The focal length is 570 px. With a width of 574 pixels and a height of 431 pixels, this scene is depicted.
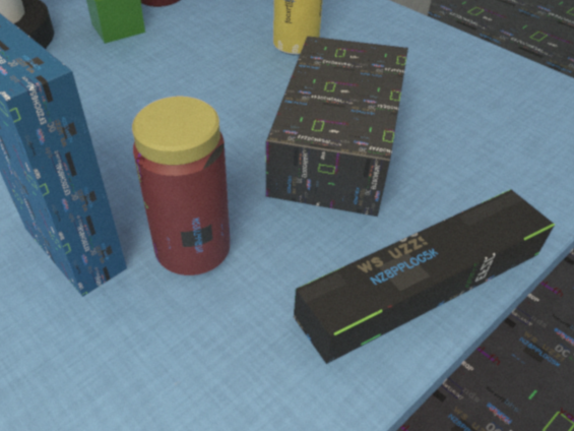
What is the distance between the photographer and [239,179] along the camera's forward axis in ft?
1.692

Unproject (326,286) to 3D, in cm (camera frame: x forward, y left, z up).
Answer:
(39.3, -2.7, -4.8)

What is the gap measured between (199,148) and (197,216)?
0.181 ft

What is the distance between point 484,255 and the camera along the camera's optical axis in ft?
1.366

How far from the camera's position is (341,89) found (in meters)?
0.503

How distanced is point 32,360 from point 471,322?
1.022ft

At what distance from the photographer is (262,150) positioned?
544mm

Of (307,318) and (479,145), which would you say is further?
(479,145)

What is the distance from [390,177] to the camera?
524mm

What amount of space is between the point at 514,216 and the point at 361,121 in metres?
0.136

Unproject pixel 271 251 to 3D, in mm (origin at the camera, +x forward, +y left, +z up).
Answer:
(460, 12, -29)

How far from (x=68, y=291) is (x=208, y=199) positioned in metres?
0.139

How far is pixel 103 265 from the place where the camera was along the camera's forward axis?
1.373 ft

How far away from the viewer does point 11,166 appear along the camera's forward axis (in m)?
0.370

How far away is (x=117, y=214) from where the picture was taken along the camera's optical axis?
48.1 cm

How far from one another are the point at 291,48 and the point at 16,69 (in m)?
0.388

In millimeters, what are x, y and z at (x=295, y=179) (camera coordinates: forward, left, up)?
(478, -6, 30)

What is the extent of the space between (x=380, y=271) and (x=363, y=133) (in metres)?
0.120

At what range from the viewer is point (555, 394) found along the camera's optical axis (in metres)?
1.311

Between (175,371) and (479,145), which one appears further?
(479,145)
